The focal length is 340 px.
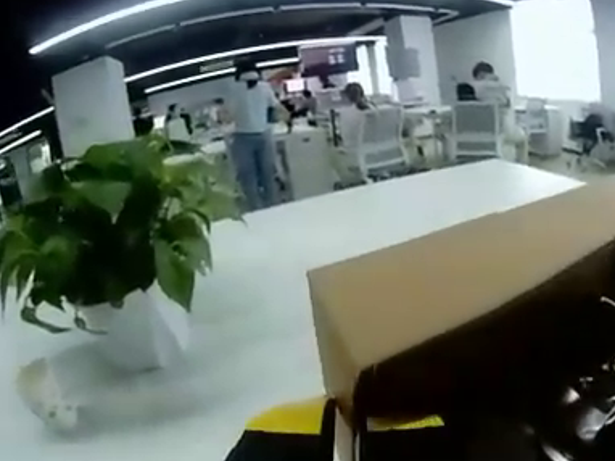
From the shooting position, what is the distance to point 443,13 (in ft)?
17.016

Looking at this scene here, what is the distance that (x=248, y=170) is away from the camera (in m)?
2.759

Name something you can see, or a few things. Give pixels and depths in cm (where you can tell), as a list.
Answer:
- white pot [137,332]: 38.6 cm
- green plant [113,228]

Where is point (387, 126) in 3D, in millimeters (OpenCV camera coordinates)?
(706, -945, 2931)

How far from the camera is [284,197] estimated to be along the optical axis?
3261 mm

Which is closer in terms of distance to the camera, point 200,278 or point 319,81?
point 200,278

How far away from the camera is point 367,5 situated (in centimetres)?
491.5

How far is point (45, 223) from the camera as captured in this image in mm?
280

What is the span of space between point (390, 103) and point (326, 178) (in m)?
0.983

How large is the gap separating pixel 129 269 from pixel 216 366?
0.167m

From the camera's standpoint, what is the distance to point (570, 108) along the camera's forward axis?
11.575 ft

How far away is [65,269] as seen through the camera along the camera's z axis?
288mm

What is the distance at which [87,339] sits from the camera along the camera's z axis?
49.9 centimetres

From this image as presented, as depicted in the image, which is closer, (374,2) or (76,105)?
(76,105)

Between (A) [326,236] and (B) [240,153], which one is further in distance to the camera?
(B) [240,153]

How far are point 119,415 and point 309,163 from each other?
2.992 m

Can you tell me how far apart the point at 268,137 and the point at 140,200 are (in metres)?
2.504

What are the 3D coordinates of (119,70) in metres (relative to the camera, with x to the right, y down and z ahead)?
(-3.001, -2.536, 4.381)
